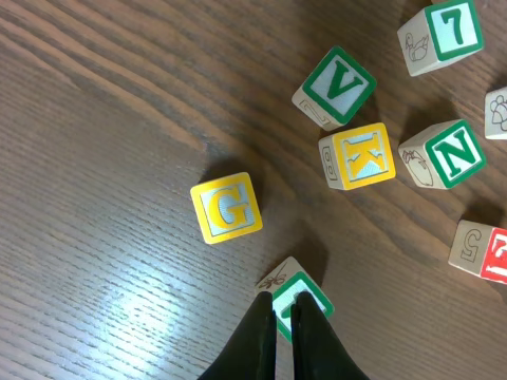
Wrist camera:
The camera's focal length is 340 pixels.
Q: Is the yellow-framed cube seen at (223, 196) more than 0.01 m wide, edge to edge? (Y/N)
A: Y.
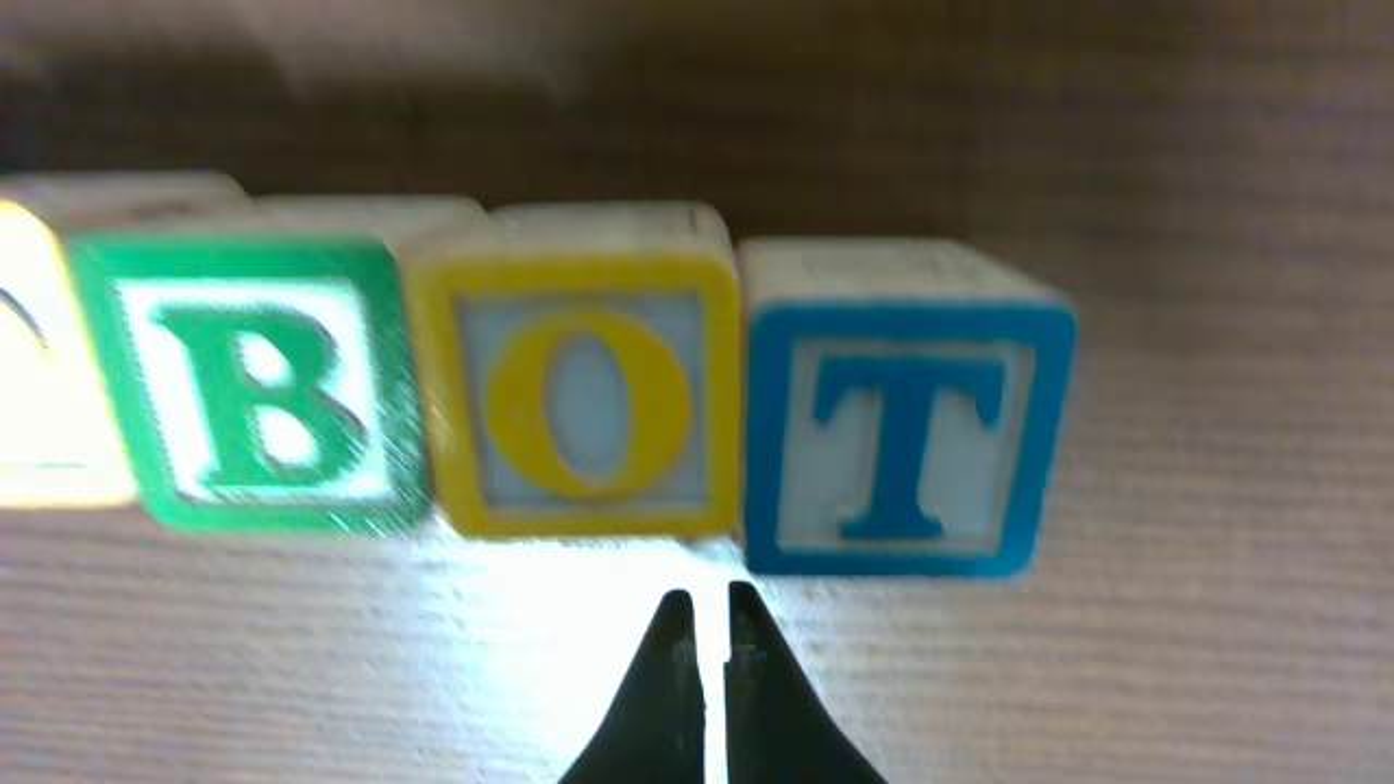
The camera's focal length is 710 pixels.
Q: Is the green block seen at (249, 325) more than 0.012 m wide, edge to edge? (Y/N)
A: Y.
